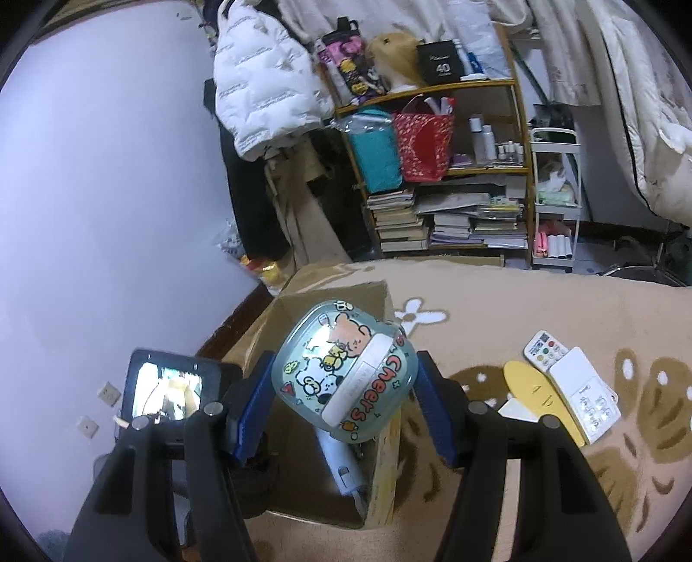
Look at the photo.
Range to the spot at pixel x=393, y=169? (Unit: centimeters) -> 89.7 cm
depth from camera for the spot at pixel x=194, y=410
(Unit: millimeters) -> 121 mm
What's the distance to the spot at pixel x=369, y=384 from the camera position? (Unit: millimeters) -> 98 mm
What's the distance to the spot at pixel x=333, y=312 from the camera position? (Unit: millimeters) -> 109 mm
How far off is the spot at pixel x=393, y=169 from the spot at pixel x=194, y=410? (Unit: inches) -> 37.7 in
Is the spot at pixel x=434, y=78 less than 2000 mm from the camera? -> yes
